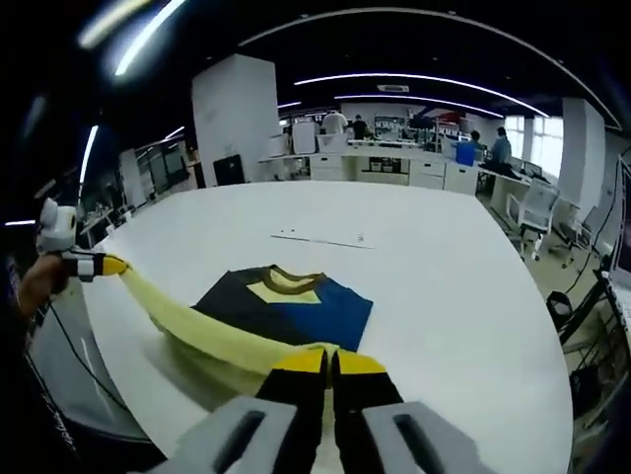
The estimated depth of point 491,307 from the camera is 29.4 centimeters.
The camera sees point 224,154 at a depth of 252.5 centimeters.
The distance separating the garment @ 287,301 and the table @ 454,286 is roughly 32.6 centimeters.
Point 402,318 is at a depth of 31.4 centimeters.
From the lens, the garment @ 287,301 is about 36.2 centimeters away.
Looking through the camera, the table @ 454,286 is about 35.7 centimeters away.
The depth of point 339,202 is 77.8 centimeters.
